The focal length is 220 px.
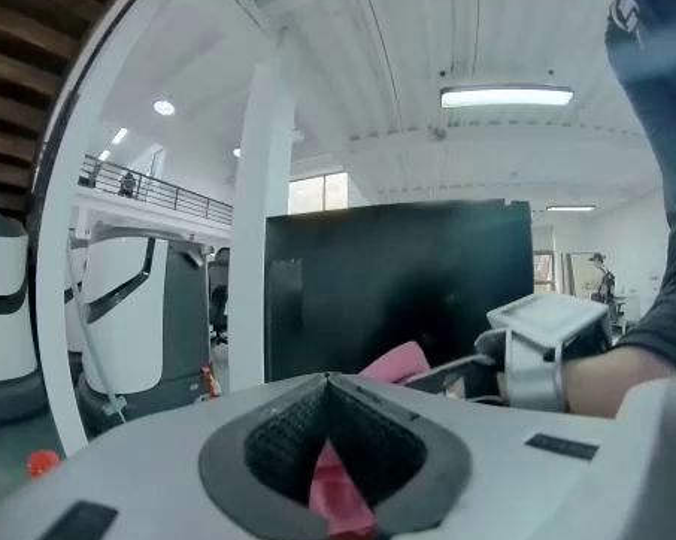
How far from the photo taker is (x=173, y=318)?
1043mm

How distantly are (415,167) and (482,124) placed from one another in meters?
1.318

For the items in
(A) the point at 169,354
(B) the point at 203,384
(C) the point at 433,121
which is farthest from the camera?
(C) the point at 433,121

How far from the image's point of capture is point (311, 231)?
0.329 metres

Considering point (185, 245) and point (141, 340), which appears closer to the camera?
point (141, 340)

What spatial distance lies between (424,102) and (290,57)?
4.778 feet

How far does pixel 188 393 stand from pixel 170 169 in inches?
267.87

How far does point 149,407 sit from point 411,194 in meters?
4.842

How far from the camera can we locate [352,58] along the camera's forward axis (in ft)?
4.846

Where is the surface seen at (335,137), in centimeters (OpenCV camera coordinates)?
(-2.0, -148.9, 231.9)

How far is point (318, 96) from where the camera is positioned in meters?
1.761

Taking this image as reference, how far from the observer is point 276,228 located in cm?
34.5

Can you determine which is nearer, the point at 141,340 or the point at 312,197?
the point at 141,340

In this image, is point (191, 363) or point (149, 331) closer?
point (149, 331)

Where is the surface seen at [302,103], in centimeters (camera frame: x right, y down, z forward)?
(-29.7, -145.7, 168.0)

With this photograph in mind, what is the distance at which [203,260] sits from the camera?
4.008ft

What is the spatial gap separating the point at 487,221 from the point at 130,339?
1369mm

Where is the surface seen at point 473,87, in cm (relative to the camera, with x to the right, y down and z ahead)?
(112.0, -146.0, 136.6)

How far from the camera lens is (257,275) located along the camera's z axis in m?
1.111

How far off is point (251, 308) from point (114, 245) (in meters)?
0.760

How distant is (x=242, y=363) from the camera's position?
3.756 feet

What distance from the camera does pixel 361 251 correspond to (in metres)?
0.310

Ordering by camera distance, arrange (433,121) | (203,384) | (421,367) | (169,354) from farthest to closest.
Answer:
(433,121) → (203,384) → (169,354) → (421,367)
